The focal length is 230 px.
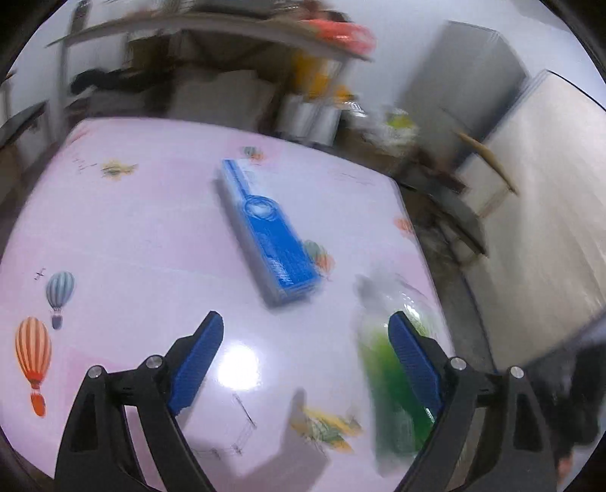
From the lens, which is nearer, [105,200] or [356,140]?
[105,200]

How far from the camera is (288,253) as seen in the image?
234mm

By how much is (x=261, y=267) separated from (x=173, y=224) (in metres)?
0.12

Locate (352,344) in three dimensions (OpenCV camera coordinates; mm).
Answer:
(54, 98, 236)

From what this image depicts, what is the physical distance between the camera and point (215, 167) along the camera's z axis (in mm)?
324

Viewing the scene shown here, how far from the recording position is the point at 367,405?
0.644ft

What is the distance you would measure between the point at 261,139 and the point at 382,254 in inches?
12.33

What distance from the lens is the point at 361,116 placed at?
138.1 centimetres

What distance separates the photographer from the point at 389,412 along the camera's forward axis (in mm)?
198

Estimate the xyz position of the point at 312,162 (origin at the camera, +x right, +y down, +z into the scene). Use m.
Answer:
(0.017, -0.175, 0.422)

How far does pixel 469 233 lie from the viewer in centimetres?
76.7

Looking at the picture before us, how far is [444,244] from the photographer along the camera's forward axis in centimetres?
144.8

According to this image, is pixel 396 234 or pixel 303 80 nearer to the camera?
pixel 396 234

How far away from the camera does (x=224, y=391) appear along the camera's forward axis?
16.3 cm

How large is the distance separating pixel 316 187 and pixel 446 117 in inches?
60.63

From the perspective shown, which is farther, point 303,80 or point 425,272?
point 303,80

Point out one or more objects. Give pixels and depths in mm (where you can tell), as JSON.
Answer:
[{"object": "cluttered shelf", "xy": [227, 30]}, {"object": "blue carton", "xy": [264, 226], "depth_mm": 244}, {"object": "green bottle", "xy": [383, 382], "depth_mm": 218}]

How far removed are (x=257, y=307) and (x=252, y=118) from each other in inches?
47.70
